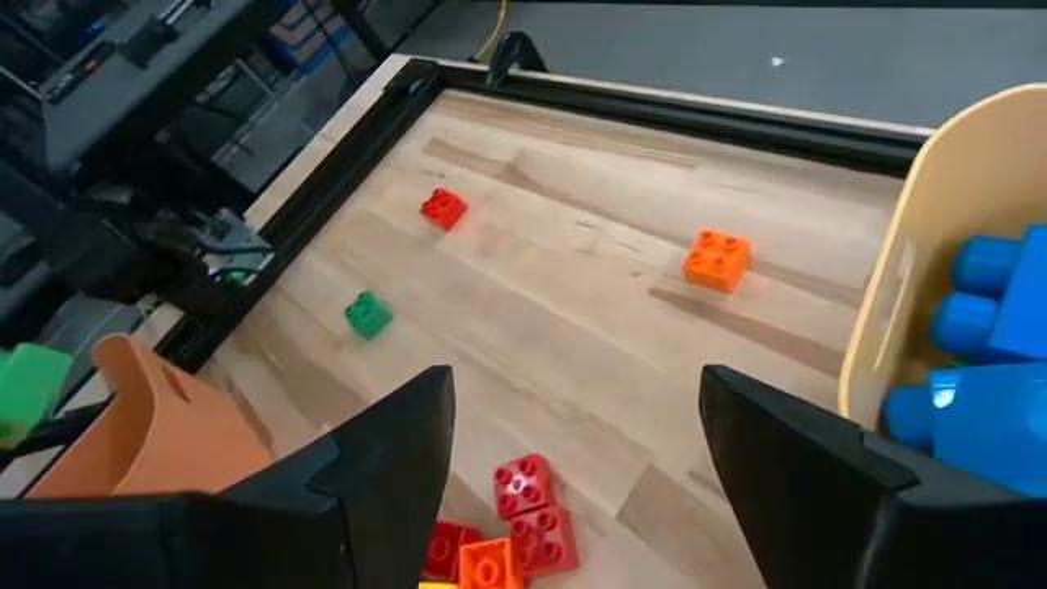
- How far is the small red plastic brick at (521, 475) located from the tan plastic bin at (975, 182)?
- The distance is about 27.2 cm.
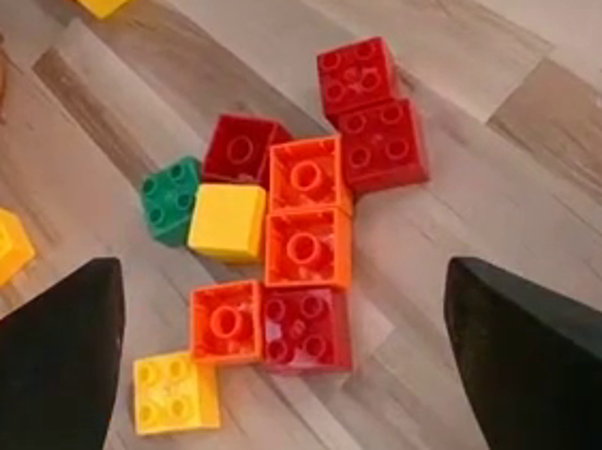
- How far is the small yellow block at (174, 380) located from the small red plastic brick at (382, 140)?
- The distance is about 13.5 cm.
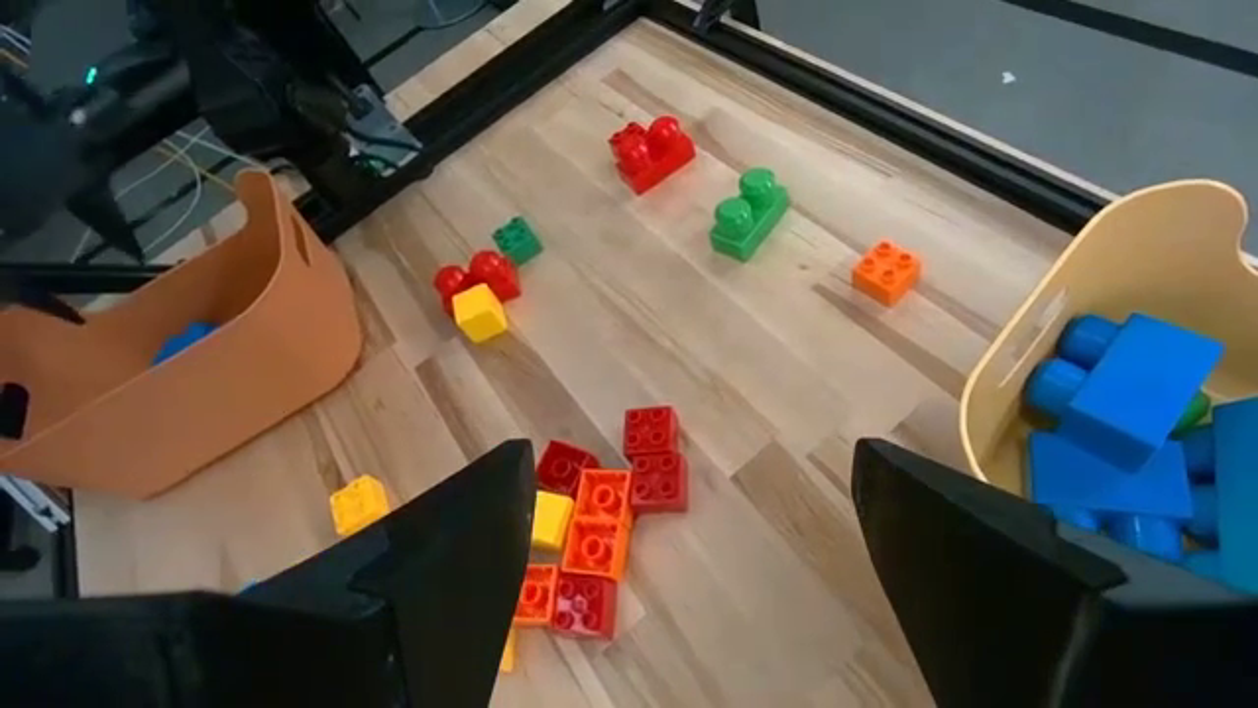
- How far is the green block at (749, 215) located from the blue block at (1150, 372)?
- The distance is about 25.8 cm.
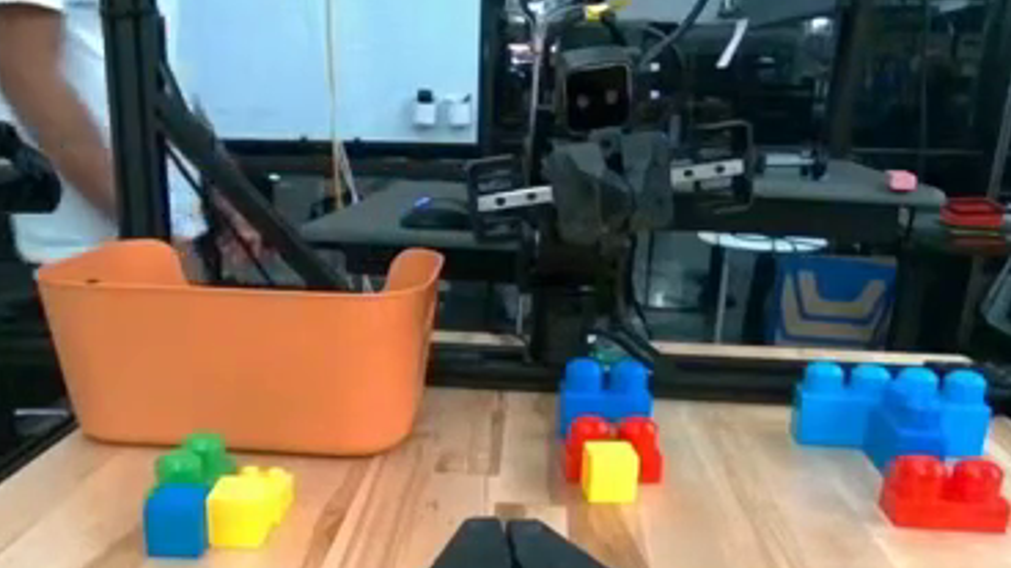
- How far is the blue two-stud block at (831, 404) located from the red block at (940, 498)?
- The distance is about 13.6 cm.
